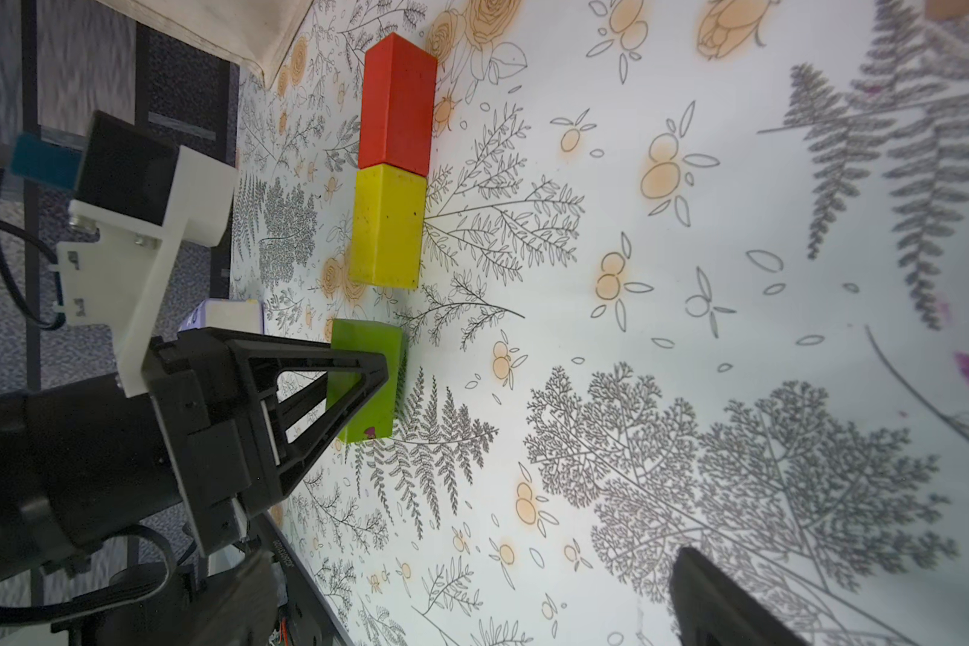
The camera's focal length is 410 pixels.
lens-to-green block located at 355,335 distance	21.8 cm
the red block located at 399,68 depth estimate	21.2 cm
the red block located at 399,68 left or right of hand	left
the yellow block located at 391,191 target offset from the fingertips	left by 4.3 cm, up by 5.6 cm and forward by 16.6 cm
